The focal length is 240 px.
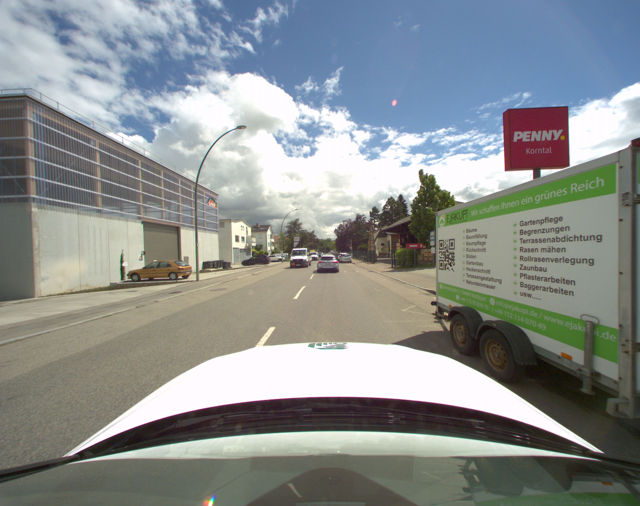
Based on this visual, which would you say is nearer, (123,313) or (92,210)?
(123,313)

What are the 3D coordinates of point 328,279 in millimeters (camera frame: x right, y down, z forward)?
(213, 1645, 14527)

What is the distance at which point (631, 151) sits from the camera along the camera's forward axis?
1850 millimetres

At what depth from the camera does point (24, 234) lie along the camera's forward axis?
50.0ft

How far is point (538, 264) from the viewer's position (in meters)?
2.52

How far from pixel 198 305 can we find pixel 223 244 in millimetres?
46744

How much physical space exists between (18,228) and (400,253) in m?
27.3

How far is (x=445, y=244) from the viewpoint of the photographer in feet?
14.5

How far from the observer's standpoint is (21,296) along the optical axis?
1525 centimetres

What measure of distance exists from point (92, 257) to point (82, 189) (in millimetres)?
5186

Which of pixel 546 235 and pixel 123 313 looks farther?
pixel 123 313

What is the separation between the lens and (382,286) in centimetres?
1109

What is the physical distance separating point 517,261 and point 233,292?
392 inches

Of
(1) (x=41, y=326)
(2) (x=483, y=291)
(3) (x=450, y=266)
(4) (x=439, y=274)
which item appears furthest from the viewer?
(1) (x=41, y=326)

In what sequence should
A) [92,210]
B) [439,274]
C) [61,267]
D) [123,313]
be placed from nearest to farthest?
1. [439,274]
2. [123,313]
3. [61,267]
4. [92,210]

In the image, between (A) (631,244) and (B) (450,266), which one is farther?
(B) (450,266)

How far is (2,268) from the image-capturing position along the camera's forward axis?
15.2m

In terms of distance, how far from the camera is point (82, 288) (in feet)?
59.3

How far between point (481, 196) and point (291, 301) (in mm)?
5948

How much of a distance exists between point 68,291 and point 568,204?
2560cm

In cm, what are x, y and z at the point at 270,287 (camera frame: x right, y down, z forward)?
(-259, 170, 1157)

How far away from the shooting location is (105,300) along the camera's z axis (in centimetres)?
996

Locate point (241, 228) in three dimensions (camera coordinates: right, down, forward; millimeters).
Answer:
(-19944, -5442, 57556)
